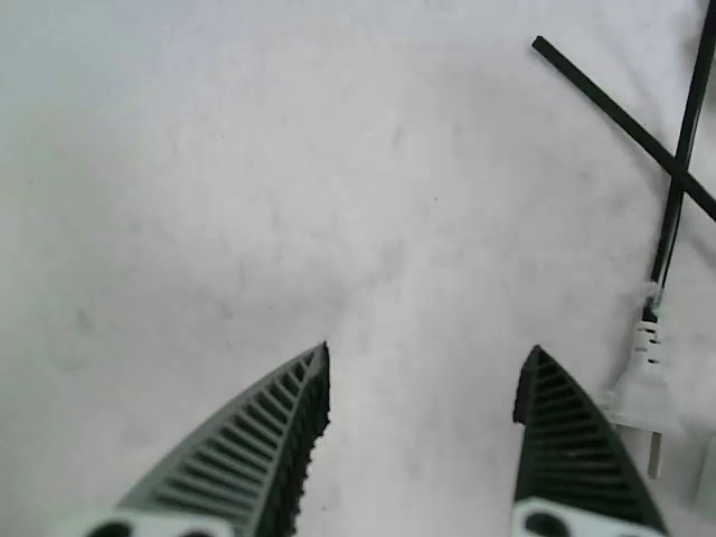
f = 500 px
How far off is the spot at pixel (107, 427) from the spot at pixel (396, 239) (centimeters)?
The distance is about 13cm.
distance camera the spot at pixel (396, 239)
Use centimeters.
Estimated at 20cm.
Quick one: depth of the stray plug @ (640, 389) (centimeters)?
18cm.
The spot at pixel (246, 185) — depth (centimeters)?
Close to 21cm.
